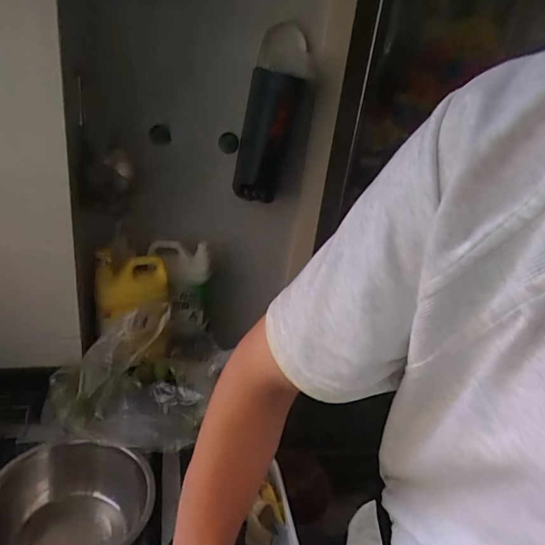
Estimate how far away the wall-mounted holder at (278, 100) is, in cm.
90.5
